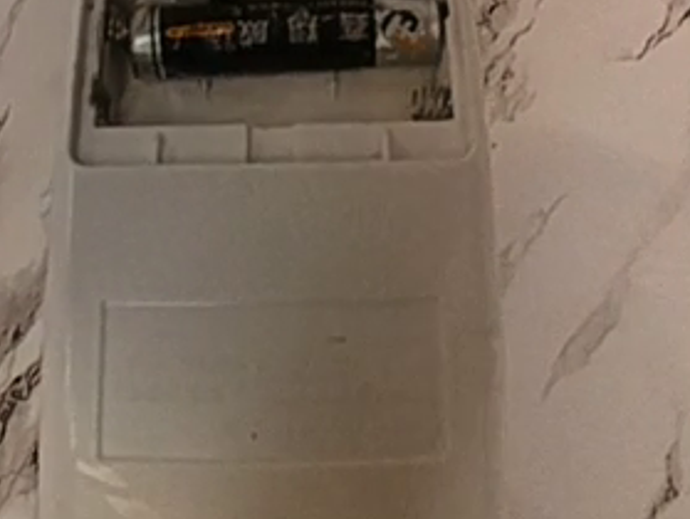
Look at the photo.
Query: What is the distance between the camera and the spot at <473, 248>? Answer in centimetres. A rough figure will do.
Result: About 10 centimetres.
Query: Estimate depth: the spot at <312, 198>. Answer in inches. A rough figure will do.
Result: That's 4 inches.
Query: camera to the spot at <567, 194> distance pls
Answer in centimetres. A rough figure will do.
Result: 15 centimetres, roughly.
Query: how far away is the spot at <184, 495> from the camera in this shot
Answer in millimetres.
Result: Looks like 87 millimetres.
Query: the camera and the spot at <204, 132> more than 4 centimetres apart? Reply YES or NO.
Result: YES
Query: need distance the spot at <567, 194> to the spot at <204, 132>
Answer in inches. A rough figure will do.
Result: Roughly 3 inches in a straight line.
